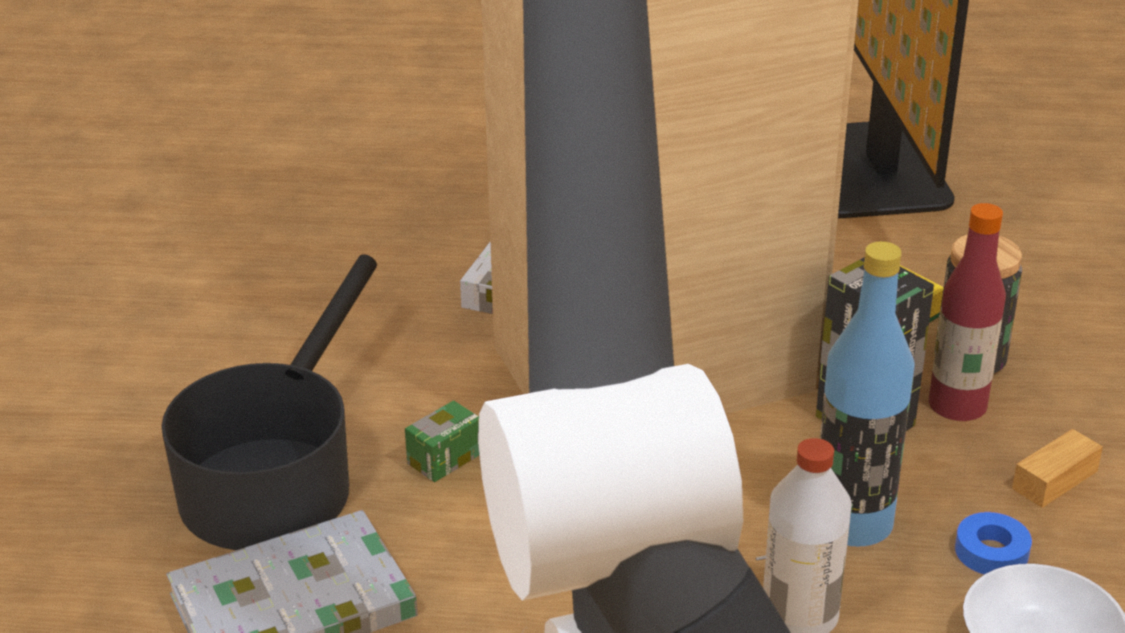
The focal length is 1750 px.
The nearer to the camera, of the monitor @ <906, 96> and the bottle @ <870, 400>, is the bottle.
Judging by eye, the box @ <443, 441> is 1.69 meters from the camera.
Point <997, 45> lies at roughly 2.49 meters from the camera.
For point <848, 163> versus point <960, 327>, the deeper object is point <848, 163>.
distance from the monitor @ <906, 96> to the box @ <443, 441> is roughly 0.70 meters
The camera sees point <702, 193> at a depth of 1.63 meters.
